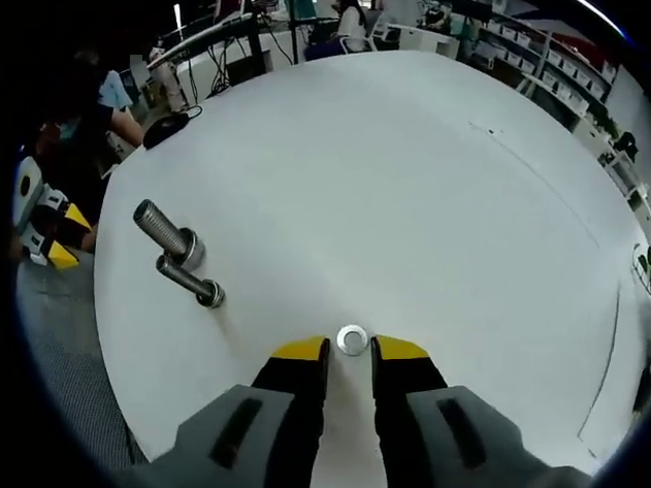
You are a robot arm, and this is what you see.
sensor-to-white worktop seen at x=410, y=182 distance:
0.181 m.
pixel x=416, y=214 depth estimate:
0.163 m.
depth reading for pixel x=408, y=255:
0.146 m.
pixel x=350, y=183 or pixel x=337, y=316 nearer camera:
Pixel x=337, y=316.
